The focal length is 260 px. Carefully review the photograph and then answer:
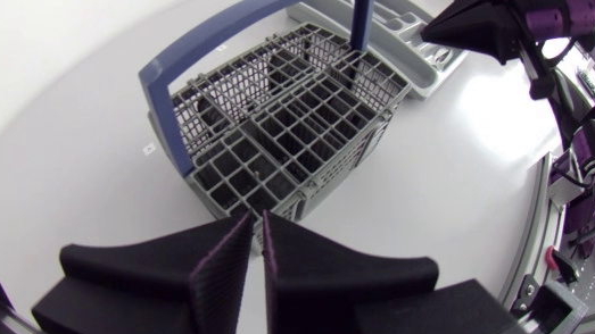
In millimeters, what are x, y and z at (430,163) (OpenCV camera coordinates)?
(192, -3, 337)

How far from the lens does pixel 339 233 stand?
0.286m

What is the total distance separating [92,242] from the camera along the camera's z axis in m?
0.248

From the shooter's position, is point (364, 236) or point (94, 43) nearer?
point (364, 236)

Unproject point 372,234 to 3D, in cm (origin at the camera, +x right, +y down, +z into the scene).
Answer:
(8.9, 7.9, 28.7)

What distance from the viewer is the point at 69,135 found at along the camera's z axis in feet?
1.044

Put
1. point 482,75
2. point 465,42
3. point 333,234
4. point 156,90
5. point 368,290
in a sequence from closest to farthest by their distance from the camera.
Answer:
point 368,290
point 156,90
point 465,42
point 333,234
point 482,75

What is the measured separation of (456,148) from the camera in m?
0.353

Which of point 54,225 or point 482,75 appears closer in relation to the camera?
point 54,225

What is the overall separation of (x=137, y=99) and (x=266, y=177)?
320 millimetres

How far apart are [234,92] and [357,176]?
18.2 cm

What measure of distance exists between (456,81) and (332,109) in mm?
383

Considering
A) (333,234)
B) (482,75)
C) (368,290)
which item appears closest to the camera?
(368,290)

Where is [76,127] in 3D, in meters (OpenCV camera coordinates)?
(-0.385, -0.062, 0.327)

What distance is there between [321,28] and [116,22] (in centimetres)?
51.5

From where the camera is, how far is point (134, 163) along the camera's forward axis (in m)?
0.307

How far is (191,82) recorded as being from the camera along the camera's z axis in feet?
0.715

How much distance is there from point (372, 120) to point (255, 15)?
0.135 metres

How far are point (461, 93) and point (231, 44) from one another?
45.2 centimetres

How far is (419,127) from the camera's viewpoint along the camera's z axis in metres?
0.364

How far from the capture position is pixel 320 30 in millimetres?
267

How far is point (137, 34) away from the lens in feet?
1.481

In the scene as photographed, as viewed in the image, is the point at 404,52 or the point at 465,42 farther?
the point at 404,52
